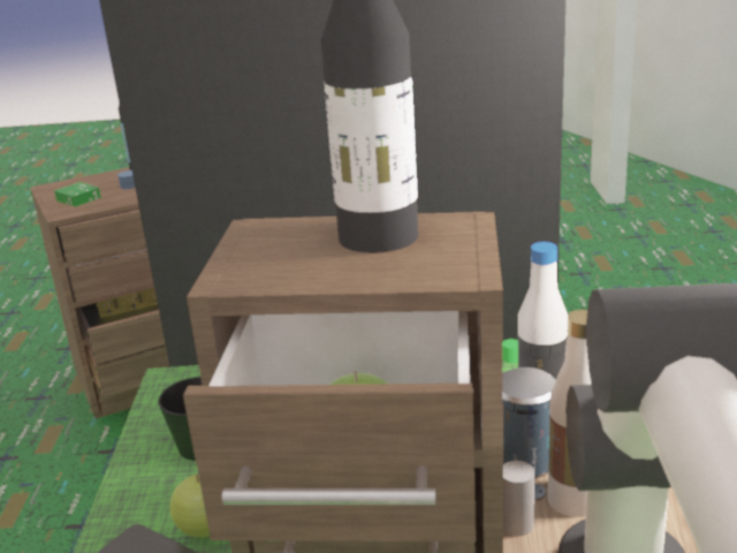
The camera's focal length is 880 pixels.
**Please determine how far apart the cylinder at (x=518, y=498) and the point at (x=374, y=307) are.
A: 0.187 metres
B: 0.313 metres**
B: 0.313 metres

**Please determine how far apart the bottle at (x=542, y=316) and the point at (x=343, y=548) are.
A: 0.384 metres
B: 0.103 metres
C: 0.199 metres
D: 0.742 metres**
A: 0.384 metres

**Please determine how far apart the can at (x=526, y=417) and the point at (x=478, y=120) are.
A: 0.237 metres
B: 0.516 metres
C: 0.109 metres
D: 0.050 metres**
B: 0.516 metres

**Please determine how far apart the point at (x=399, y=88) and the point at (x=478, y=177) are.
A: 0.299 metres
B: 1.308 metres
C: 0.626 metres
D: 0.143 metres**
C: 0.626 metres

**Please determine how far apart the point at (x=539, y=365) and the point at (x=286, y=290) are.
A: 0.449 metres
B: 0.235 metres**
A: 0.449 metres

**between the point at (x=343, y=548) and the bottle at (x=542, y=316) which is further from camera
A: the bottle at (x=542, y=316)
B: the point at (x=343, y=548)**
A: the bottle at (x=542, y=316)

